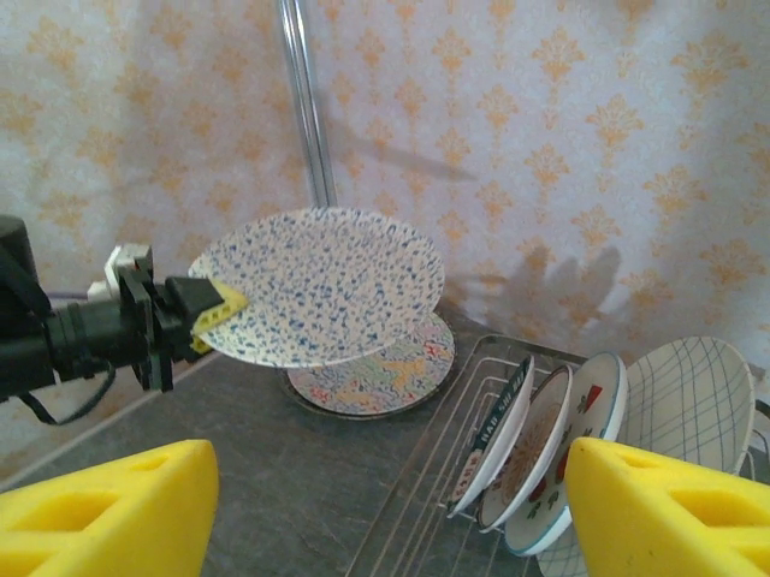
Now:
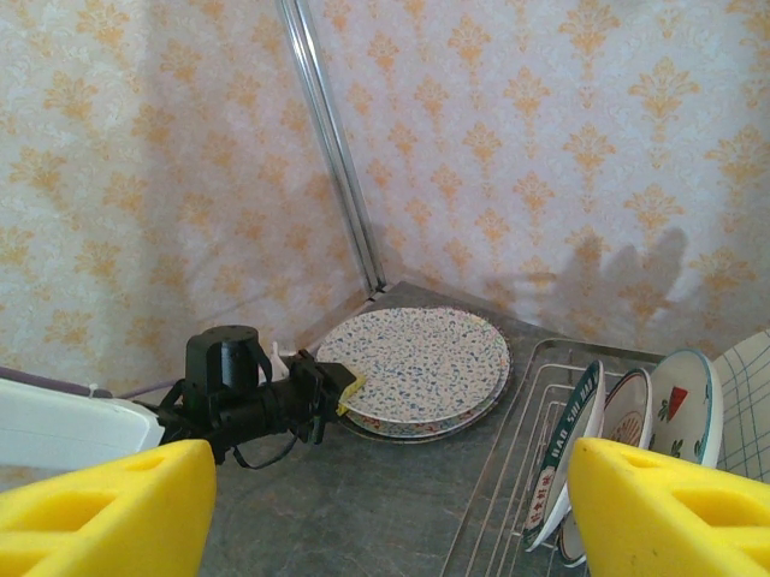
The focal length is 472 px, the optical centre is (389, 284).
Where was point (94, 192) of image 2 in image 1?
[68, 143]
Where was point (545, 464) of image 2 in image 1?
[475, 447]
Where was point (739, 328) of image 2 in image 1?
[655, 342]
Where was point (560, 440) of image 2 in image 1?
[490, 426]
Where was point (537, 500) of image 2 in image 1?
[463, 478]
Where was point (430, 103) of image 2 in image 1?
[408, 104]
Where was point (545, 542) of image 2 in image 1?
[464, 512]
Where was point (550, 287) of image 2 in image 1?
[499, 290]
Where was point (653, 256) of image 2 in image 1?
[591, 270]
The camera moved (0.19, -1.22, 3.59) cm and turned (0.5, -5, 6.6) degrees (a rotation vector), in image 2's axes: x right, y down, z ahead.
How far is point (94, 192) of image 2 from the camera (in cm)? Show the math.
Match in image 1: (68, 143)
Lens distortion: small
Without the rotation = (68, 143) rotated by (-0.5, 5, -6.6) degrees = (113, 188)
Shift in x = 113 - 94 = 19 px
Pixels from centre = 113 - 389 = -276 px
Depth = (focal length * move right - pixels from centre * move ahead) / shift = (472 * 0.19 - (-276) * 3.59) / 19 = (89.68 - (-990.84)) / 19 = 1080.52 / 19 = 56.9 cm
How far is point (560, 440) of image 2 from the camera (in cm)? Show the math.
Match in image 1: (490, 426)
Lens distortion: small
Without the rotation = (490, 426) rotated by (-0.5, 5, -6.6) degrees = (551, 419)
Shift in y = 419 - 440 = -21 px
Pixels from centre = 419 - 284 = 135 px
Depth = (focal length * move down - pixels from centre * move ahead) / shift = (472 * (-1.22) - 135 * 3.59) / (-21) = (-575.84 - 484.65) / (-21) = -1060.49 / (-21) = 50.5 cm
